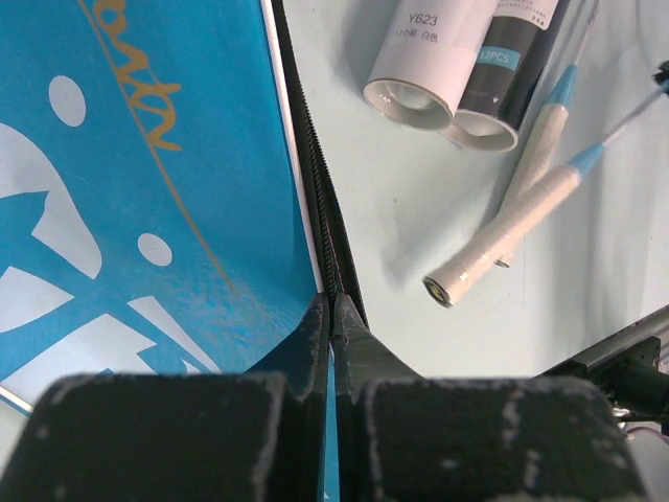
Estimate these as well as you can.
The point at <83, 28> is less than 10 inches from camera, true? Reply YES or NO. YES
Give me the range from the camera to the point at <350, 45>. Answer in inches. 11.4 inches
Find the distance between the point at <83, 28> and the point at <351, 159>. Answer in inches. 7.3 inches
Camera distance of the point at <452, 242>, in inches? 14.5 inches
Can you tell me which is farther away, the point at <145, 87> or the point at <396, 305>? the point at <396, 305>
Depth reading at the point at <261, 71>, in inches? 5.1 inches
